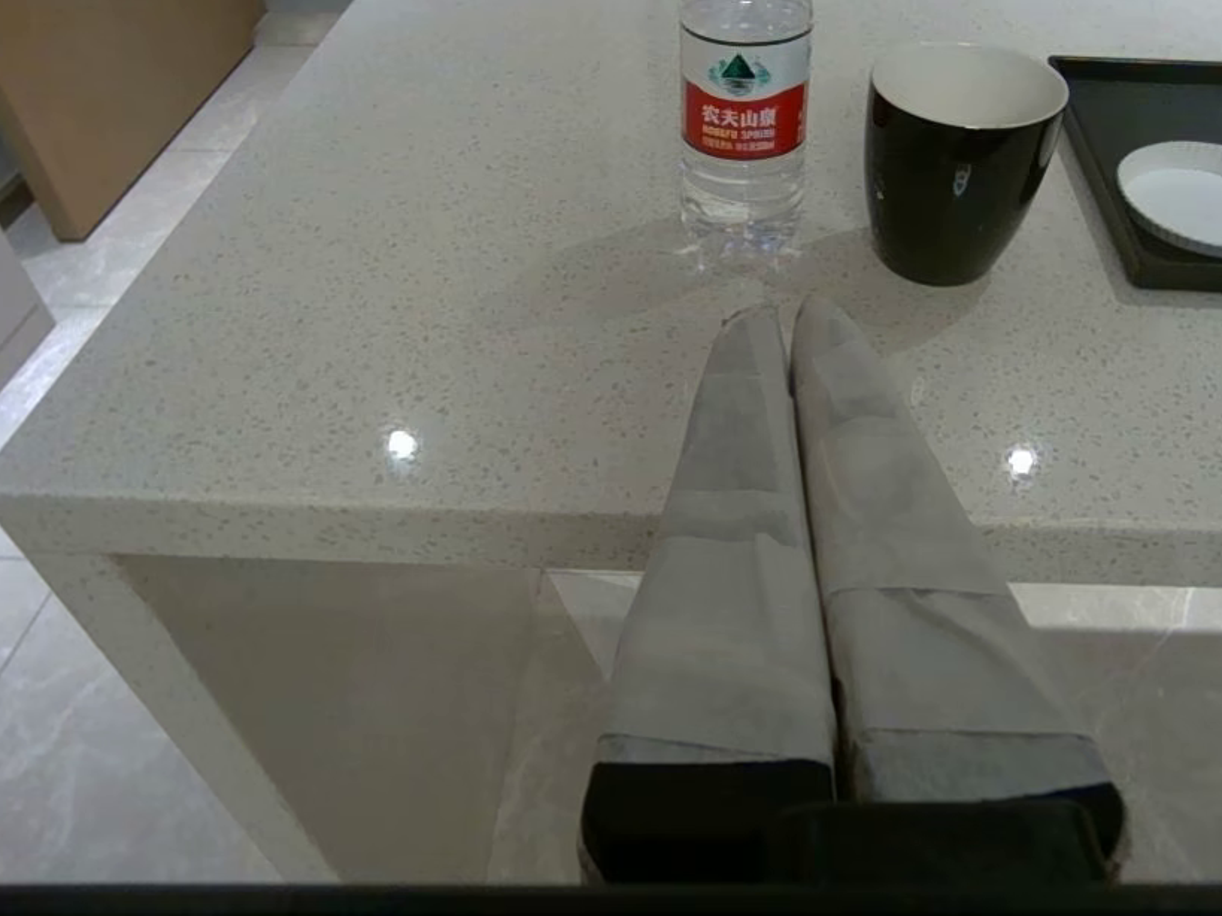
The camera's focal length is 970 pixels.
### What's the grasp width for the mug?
Approximately 0.082 m.

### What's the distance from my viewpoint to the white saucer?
About 0.537 m from the camera.

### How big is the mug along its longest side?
Roughly 0.119 m at its longest.

